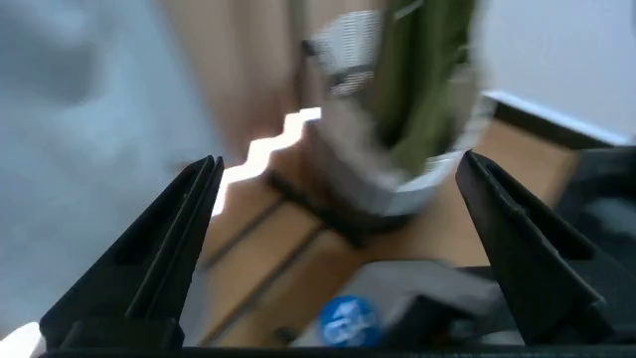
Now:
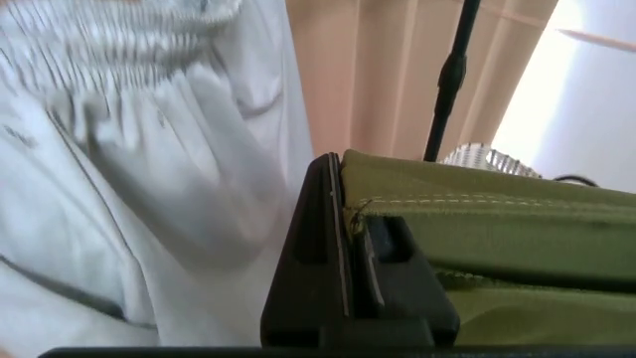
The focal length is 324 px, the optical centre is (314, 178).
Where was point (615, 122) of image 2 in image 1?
out of view
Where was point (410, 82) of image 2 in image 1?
out of view
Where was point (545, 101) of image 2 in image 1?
out of view
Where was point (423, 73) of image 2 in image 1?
out of view
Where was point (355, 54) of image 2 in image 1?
out of view
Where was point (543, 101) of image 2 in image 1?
out of view
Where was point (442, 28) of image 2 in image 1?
out of view
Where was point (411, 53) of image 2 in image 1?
out of view
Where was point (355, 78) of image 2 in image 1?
out of view
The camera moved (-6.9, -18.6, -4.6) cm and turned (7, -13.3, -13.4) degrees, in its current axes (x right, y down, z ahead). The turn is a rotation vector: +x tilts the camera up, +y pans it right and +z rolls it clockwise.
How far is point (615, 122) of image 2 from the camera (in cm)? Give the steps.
Match in image 1: out of view, so can't triangulate
Estimated depth ≈ 103.9 cm
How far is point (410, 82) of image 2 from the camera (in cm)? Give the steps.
Match in image 1: out of view, so can't triangulate
Estimated depth ≈ 76.9 cm
